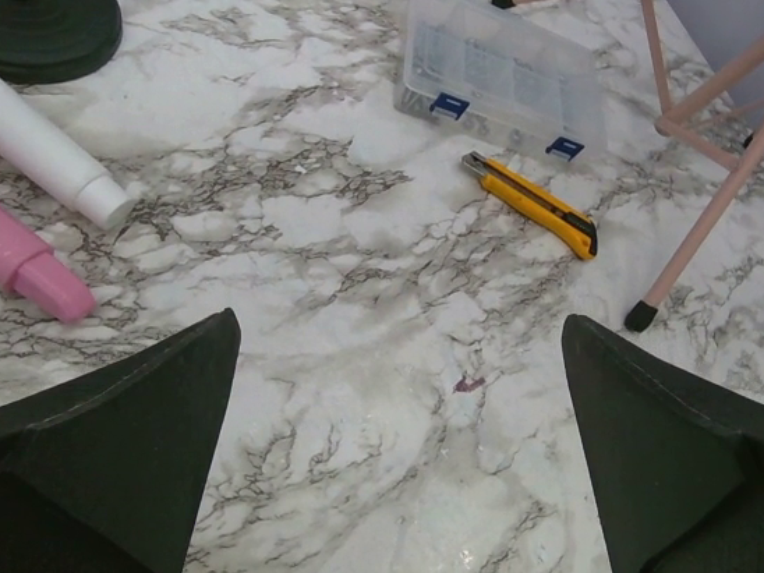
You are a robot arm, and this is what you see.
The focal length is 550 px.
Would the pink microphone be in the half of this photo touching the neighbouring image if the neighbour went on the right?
no

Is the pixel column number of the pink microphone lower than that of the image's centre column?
yes

